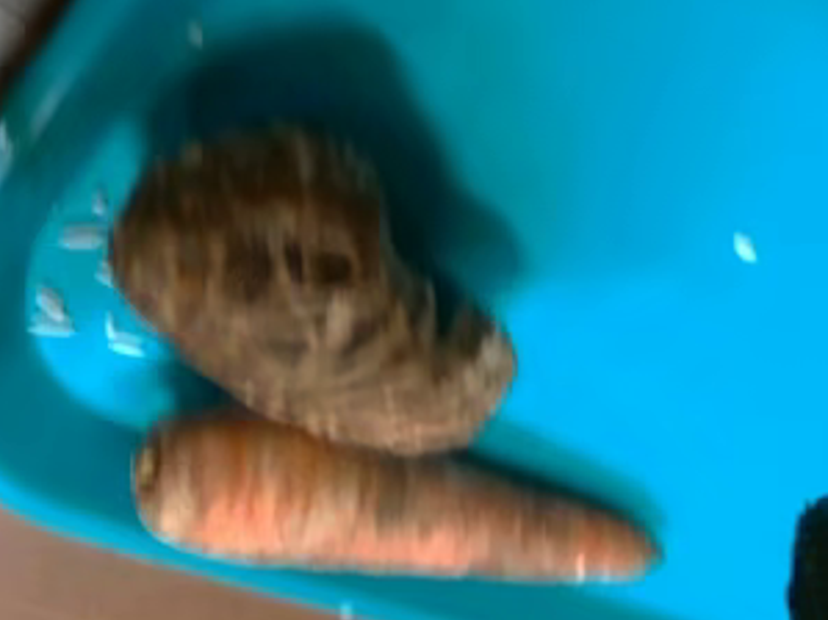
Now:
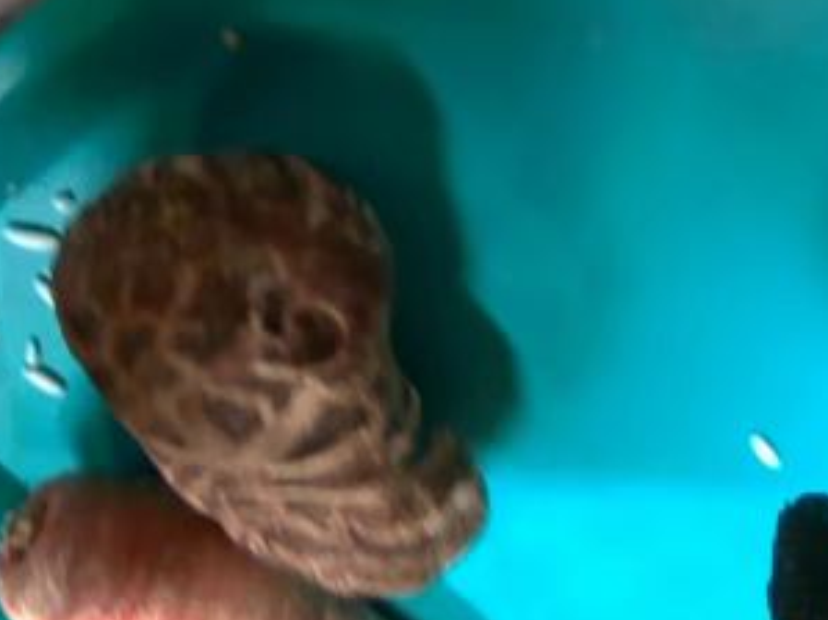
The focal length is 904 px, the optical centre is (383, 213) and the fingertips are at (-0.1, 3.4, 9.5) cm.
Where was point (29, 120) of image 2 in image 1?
[52, 148]
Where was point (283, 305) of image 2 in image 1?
[300, 254]
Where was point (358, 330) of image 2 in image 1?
[365, 256]
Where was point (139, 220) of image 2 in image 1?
[166, 216]
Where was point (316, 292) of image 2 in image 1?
[323, 236]
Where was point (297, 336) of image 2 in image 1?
[317, 275]
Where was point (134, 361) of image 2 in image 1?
[194, 324]
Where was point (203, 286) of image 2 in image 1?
[230, 255]
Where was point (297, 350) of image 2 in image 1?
[320, 284]
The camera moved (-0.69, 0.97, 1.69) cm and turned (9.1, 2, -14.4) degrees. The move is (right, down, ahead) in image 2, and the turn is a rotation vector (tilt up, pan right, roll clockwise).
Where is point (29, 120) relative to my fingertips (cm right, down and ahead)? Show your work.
Match in image 1: (52, 148)
Lens distortion: small
Without the rotation = (52, 148) rotated by (-9.1, -2, 14.4) degrees = (27, 205)
Shift in y = 205 - 120 = 85 px
Pixels from centre = 205 - 213 = -8 px
Depth = (focal length * move down - pixels from centre * move ahead) / shift = (904 * 0.97 - (-8) * 1.69) / 85 = (876.88 - (-13.52)) / 85 = 890.4 / 85 = 10.5 cm
Right of the camera = (x - centre x) * depth / focal length = (29 - 383) * 10.5 / 904 = -4.1 cm
Down from the camera = (y - centre y) * depth / focal length = (120 - 213) * 10.5 / 904 = -1.1 cm
From the fingertips = (right, down, depth) - fingertips = (-4.1, -1.1, 10.5) - (-0.1, 3.4, 9.5) = (-4.0, -4.5, 1.0) cm
Between the fingers? no
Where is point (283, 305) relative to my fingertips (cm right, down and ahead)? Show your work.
Match in image 1: (300, 254)
Lens distortion: small
Without the rotation = (300, 254) rotated by (-9.1, -2, 14.4) degrees = (241, 372)
Shift in y = 372 - 305 = 67 px
Pixels from centre = 372 - 213 = 159 px
Depth = (focal length * move down - pixels from centre * move ahead) / shift = (904 * 0.97 - 159 * 1.69) / 67 = (876.88 - 268.71) / 67 = 608.17 / 67 = 9.1 cm
Right of the camera = (x - centre x) * depth / focal length = (283 - 383) * 9.1 / 904 = -1.0 cm
Down from the camera = (y - centre y) * depth / focal length = (305 - 213) * 9.1 / 904 = 0.9 cm
From the fingertips = (right, down, depth) - fingertips = (-1.0, 0.9, 9.1) - (-0.1, 3.4, 9.5) = (-0.9, -2.5, -0.4) cm
Between the fingers? no
